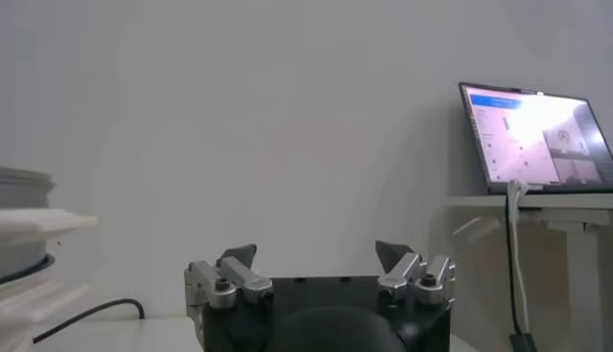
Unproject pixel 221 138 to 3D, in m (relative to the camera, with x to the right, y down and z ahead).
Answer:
(-0.166, -0.078, 0.596)

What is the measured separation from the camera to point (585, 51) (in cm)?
82.6

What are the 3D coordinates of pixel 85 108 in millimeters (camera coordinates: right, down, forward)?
(-388, -123, 544)

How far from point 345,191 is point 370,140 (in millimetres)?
122

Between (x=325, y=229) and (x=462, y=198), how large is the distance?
27.5cm

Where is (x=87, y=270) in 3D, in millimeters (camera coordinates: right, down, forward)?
(-378, 154, 534)

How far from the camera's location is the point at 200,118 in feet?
1.932

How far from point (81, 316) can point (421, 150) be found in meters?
0.681

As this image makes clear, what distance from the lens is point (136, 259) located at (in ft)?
1.812

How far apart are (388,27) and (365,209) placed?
1.319 feet

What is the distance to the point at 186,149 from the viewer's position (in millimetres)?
580

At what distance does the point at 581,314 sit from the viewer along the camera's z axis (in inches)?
20.39

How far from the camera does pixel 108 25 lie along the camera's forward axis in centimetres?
55.8

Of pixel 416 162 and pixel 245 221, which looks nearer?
pixel 245 221

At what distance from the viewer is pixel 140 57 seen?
22.39 inches

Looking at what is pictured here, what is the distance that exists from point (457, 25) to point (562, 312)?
2.127 ft

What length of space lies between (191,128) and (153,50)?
0.514ft

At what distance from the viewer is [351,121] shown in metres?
0.659

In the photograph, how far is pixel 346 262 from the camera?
25.25 inches

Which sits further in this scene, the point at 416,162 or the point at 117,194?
the point at 416,162

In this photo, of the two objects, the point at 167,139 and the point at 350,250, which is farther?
the point at 350,250
